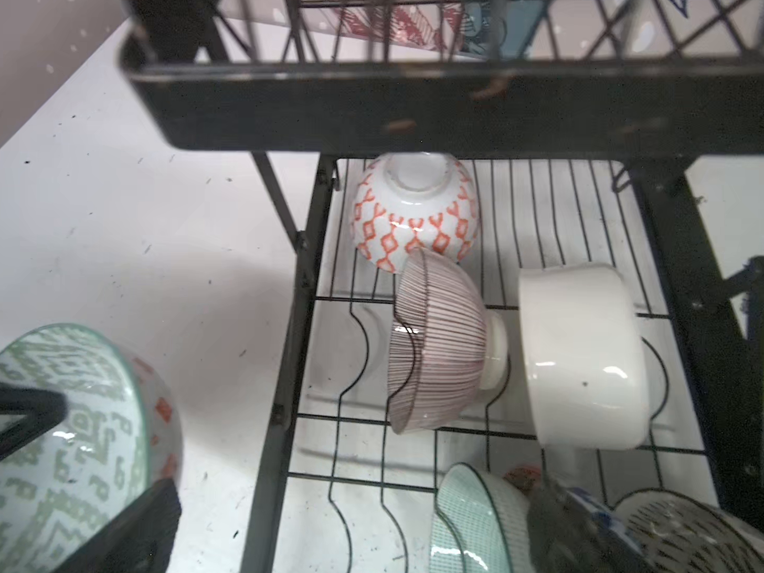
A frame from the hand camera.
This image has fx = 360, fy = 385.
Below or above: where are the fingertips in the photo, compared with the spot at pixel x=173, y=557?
Above
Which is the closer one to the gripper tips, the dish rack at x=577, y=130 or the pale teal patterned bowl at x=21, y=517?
The dish rack
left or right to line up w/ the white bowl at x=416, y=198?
Right
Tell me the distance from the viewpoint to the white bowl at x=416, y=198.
26.5 centimetres
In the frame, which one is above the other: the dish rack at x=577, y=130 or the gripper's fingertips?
The dish rack at x=577, y=130
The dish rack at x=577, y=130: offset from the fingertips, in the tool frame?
4.4 centimetres right, 8.3 centimetres up and 1.2 centimetres forward
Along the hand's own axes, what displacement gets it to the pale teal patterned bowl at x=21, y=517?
16.1 centimetres left, 8.2 centimetres down and 4.9 centimetres forward
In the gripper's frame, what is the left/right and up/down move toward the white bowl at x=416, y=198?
5.0 centimetres right and 2.7 centimetres up
